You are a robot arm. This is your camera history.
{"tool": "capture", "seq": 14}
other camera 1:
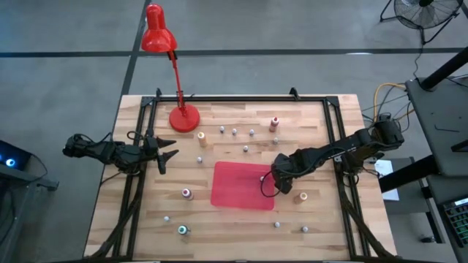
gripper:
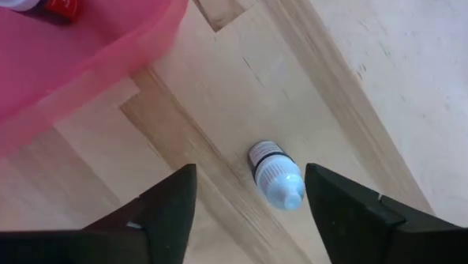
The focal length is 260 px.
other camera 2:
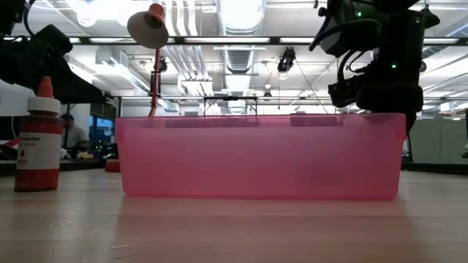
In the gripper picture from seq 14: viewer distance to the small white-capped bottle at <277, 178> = 9.1cm.
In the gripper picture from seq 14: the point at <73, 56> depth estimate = 11.6cm.
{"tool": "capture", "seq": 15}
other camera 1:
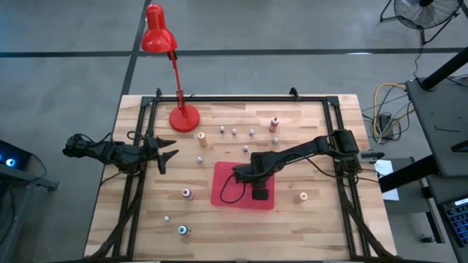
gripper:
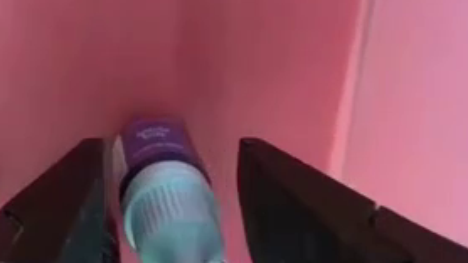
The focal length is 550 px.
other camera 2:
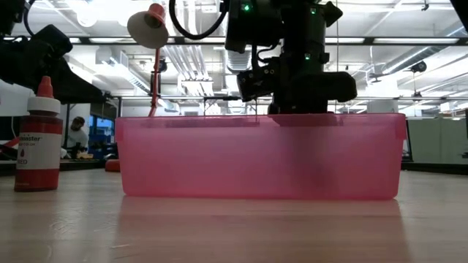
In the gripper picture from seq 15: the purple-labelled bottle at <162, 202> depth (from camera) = 9.7cm.
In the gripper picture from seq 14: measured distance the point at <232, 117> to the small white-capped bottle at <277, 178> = 4.7cm.
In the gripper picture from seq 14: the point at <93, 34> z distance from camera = 11.4cm.
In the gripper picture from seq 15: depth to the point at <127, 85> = 12.4cm.
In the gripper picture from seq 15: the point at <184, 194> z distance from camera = 9.8cm.
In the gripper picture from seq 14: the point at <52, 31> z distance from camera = 11.3cm.
